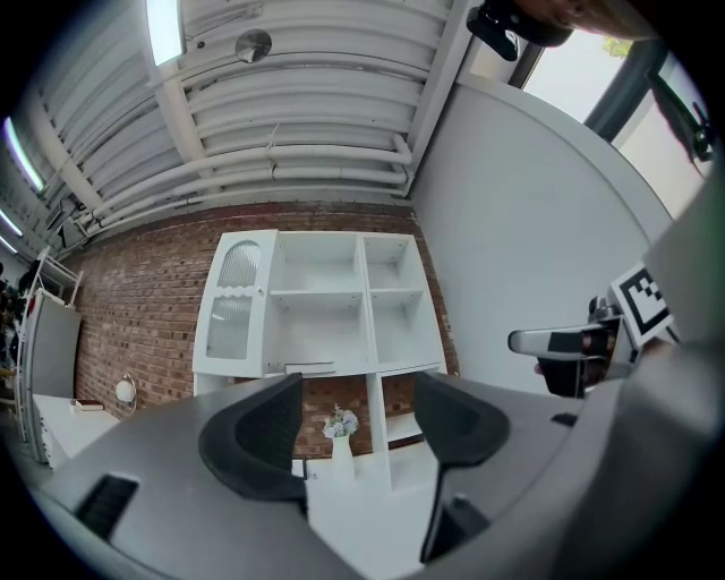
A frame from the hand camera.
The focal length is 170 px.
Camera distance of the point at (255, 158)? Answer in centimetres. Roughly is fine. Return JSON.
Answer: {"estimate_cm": 88}
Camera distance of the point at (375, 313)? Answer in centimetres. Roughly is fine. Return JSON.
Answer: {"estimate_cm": 94}
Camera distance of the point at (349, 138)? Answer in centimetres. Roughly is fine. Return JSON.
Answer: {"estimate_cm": 114}
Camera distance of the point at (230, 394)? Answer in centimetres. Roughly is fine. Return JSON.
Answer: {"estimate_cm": 5}
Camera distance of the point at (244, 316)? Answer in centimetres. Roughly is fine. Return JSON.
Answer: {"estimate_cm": 58}
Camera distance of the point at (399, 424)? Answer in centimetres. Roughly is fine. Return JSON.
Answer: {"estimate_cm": 62}
